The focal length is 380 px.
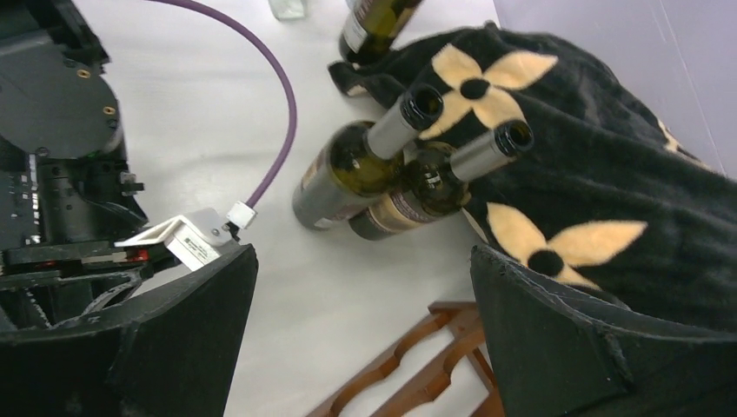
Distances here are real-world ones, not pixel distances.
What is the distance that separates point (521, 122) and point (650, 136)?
211 millimetres

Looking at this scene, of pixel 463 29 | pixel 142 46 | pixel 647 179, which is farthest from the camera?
pixel 142 46

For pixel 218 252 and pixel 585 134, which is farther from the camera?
pixel 585 134

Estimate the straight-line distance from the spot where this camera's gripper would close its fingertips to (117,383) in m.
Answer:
0.094

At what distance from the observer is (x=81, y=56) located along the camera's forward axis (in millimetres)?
262

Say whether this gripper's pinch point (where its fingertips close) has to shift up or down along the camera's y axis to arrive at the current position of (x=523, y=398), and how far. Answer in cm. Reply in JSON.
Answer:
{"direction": "down", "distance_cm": 3.4}

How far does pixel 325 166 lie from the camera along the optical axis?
339mm

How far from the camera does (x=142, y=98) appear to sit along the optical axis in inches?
18.03

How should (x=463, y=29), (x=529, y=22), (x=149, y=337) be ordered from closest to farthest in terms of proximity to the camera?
(x=149, y=337) < (x=463, y=29) < (x=529, y=22)

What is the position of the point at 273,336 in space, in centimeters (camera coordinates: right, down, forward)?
(-11.2, 15.2, 45.0)

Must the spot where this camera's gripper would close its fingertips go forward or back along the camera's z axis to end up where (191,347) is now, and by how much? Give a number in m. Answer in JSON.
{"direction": "back", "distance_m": 0.055}

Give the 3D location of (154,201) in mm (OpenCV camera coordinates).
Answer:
(-248, -9, 436)

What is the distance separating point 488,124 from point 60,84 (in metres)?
0.366

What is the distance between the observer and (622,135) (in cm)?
37.7

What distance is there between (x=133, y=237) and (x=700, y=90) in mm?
649

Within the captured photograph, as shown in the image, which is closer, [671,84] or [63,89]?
[63,89]

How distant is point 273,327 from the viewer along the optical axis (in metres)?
0.453

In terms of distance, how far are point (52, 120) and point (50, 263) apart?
112 millimetres

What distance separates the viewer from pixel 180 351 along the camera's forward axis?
0.290 ft

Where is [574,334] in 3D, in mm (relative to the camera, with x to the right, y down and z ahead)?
(42, 25, 75)

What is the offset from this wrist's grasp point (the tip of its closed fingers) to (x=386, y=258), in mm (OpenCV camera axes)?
(29, 51, 377)

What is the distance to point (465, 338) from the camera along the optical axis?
15.45 inches

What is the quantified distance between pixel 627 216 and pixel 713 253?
62 mm

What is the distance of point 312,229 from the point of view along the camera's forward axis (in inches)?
19.03

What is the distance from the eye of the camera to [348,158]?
12.58 inches

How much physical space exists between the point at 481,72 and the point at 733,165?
1.105 ft

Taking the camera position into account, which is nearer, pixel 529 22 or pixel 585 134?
pixel 585 134
